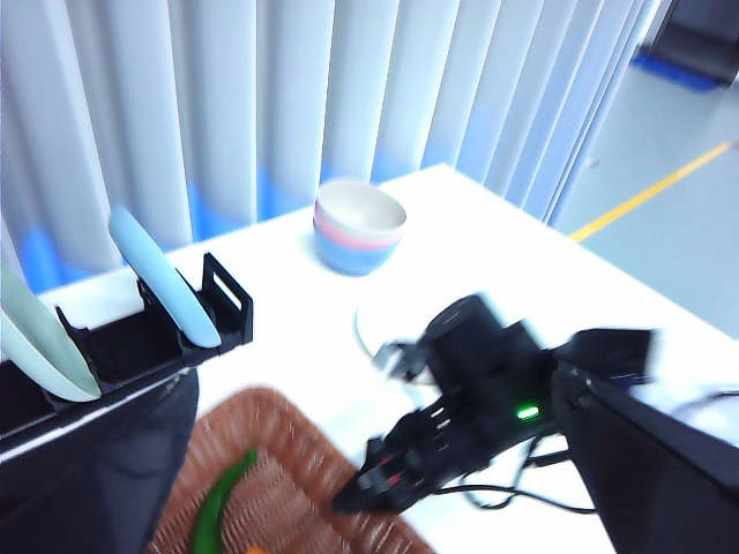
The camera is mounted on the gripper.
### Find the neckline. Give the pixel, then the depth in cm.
Not in view

### From the tips of the fingers, how far is it to the cucumber? Answer in cm. Roughly is fine.
Approximately 6 centimeters

